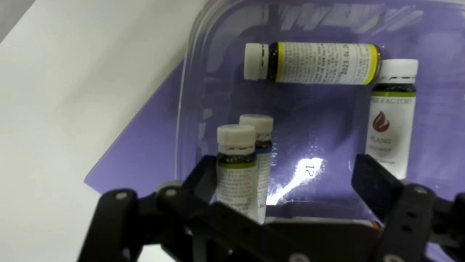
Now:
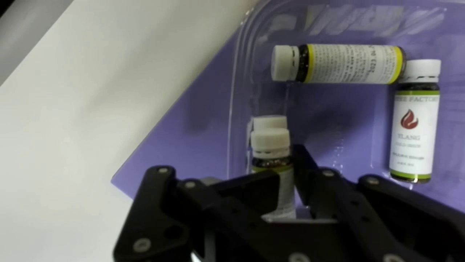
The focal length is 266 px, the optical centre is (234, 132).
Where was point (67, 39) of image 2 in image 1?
[33, 34]
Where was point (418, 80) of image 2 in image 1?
[392, 81]
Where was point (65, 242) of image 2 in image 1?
[40, 243]
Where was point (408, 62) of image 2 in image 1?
[384, 61]
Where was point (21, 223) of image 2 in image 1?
out of view
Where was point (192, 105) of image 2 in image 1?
[167, 103]
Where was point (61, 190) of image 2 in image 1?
[34, 191]
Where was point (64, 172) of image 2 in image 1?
[35, 172]
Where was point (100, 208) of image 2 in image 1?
[75, 208]
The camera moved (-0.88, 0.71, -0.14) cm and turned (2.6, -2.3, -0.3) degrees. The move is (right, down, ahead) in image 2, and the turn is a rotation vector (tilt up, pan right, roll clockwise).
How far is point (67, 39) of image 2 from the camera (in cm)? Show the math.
Same point in image 1: (33, 34)
Lens distortion: small
Without the rotation = (33, 34) rotated by (-2.6, 2.3, 0.3) degrees = (53, 49)
Shift in x = 53 - 67 = -14 px
Pixels from centre = 53 - 234 = -181 px
Depth = (focal length · move right - pixels from centre · move ahead) / shift = (266 · (-0.88) - (-181) · (-0.14)) / (-14) = (-234.08 - 25.34) / (-14) = -259.42 / (-14) = 18.5 cm
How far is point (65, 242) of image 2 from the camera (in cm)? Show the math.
Same point in image 1: (40, 243)
Lens distortion: small
Without the rotation = (40, 243) rotated by (-2.6, 2.3, 0.3) degrees = (52, 253)
Shift in x = 52 - 65 = -13 px
Pixels from centre = 52 - 234 = -182 px
Depth = (focal length · move right - pixels from centre · move ahead) / shift = (266 · (-0.88) - (-182) · (-0.14)) / (-13) = (-234.08 - 25.48) / (-13) = -259.56 / (-13) = 20.0 cm
